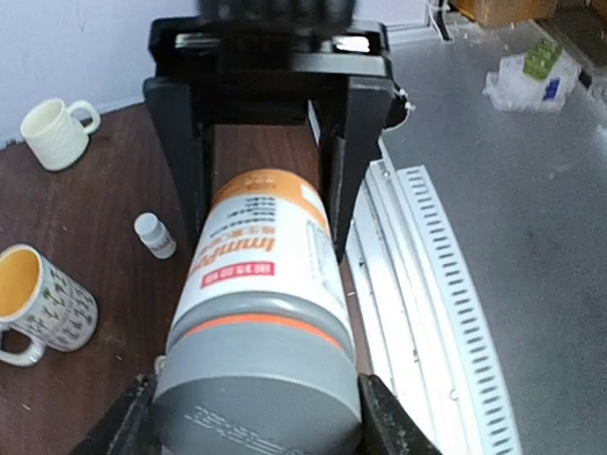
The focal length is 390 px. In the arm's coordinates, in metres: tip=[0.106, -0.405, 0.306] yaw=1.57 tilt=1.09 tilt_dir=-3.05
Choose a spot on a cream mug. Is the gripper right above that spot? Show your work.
Cream mug: pixel (15, 294)
Spot straight below the gripper: (255, 398)
Gap right in the image ≈ -0.325 m
Gap up in the image ≈ 0.132 m
Image right, in the arm's axes = (cos(yaw), sin(yaw)) = (cos(1.57), sin(1.57)) = (0.001, 1.000)
Image up, in the arm's axes = (-sin(yaw), cos(yaw)) = (-1.000, 0.001)
Move = gap right · image right + gap up · image up = -0.325 · (0.001, 1.000) + 0.132 · (-1.000, 0.001) = (-0.132, -0.325) m
New position = tip + move = (0.106, -0.405) + (-0.132, -0.325) = (-0.026, -0.730) m
Length of the move = √((-0.132)² + (-0.325)²) = 0.351 m
Lined up (within 0.02 m)? 0.351 ≥ 0.02, so no
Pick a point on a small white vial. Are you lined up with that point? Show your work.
Small white vial: pixel (152, 230)
Spot straight below the gripper: (255, 398)
Gap right in the image ≈ -0.162 m
Gap up in the image ≈ 0.218 m
Image right, in the arm's axes = (cos(yaw), sin(yaw)) = (cos(1.57), sin(1.57)) = (0.001, 1.000)
Image up, in the arm's axes = (-sin(yaw), cos(yaw)) = (-1.000, 0.001)
Move = gap right · image right + gap up · image up = -0.162 · (0.001, 1.000) + 0.218 · (-1.000, 0.001) = (-0.218, -0.162) m
New position = tip + move = (0.106, -0.405) + (-0.218, -0.162) = (-0.112, -0.567) m
Length of the move = √((-0.218)² + (-0.162)²) = 0.272 m
Lined up (within 0.02 m)? 0.272 ≥ 0.02, so no
